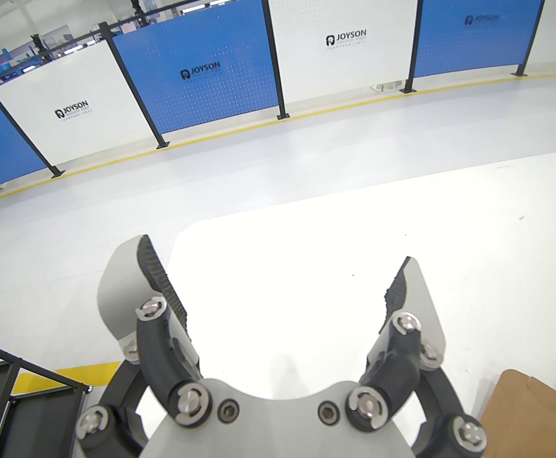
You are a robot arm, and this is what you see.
How far apart, point to point, are the surface at (82, 283) and the surface at (369, 1) (meters)? -> 3.23
Which sits in front relative to the camera, the surface at (82, 283) or the surface at (204, 46)? -> surface at (82, 283)
How far back from the lens is the surface at (77, 272) (meters)? -> 1.52
What distance is the surface at (524, 161) from the camera at (meters)? -> 0.43
What distance separates the surface at (369, 1) from the camera (meters)? -> 2.13
From the camera's point of view, which is nearer: the surface at (27, 345) or the surface at (184, 41)? -> surface at (27, 345)
